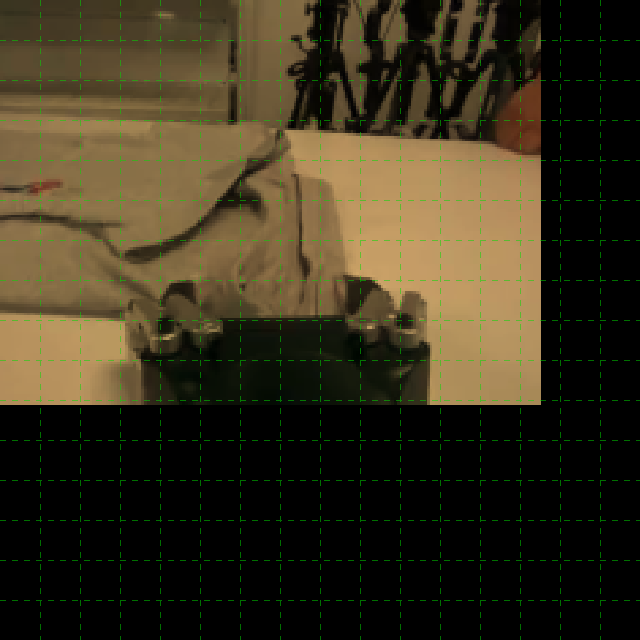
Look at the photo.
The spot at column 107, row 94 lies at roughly 111.7 cm from the camera.
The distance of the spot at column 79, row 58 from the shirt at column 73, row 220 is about 119.7 cm.
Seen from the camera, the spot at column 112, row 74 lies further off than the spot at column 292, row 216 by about 97.1 cm.
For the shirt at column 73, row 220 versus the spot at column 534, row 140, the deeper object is the spot at column 534, row 140.
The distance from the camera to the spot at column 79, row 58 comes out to 123.5 cm.
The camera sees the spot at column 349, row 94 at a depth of 109.9 cm.
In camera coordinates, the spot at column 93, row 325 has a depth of 20.1 cm.
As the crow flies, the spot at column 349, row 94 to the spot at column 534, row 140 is 66.3 cm.
